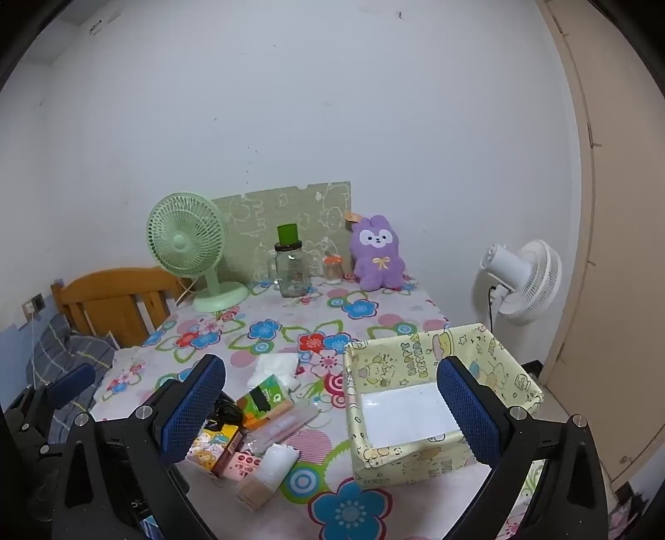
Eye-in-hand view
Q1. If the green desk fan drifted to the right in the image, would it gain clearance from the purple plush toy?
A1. No

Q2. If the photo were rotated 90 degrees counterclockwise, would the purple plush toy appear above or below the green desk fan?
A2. Above

